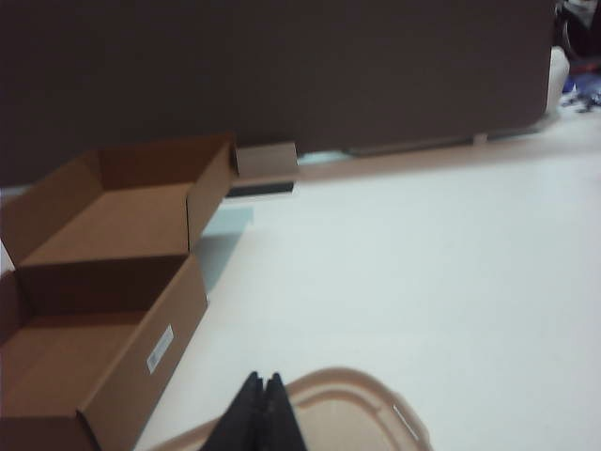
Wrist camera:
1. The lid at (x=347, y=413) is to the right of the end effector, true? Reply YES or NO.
YES
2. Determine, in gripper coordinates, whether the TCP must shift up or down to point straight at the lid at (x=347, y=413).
Go down.
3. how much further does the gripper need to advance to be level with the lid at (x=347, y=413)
4.6 inches along the approach axis.
